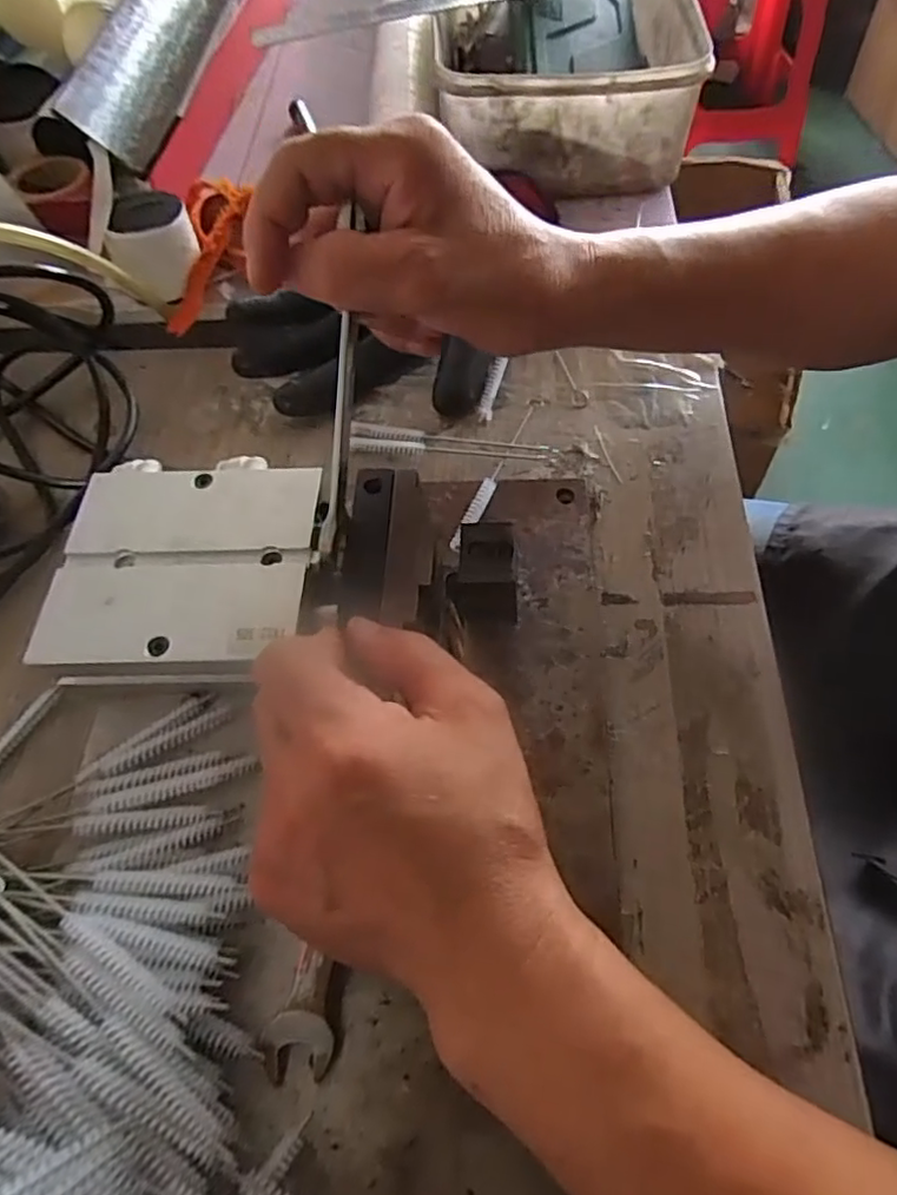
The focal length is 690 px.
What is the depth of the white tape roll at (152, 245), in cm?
40.8
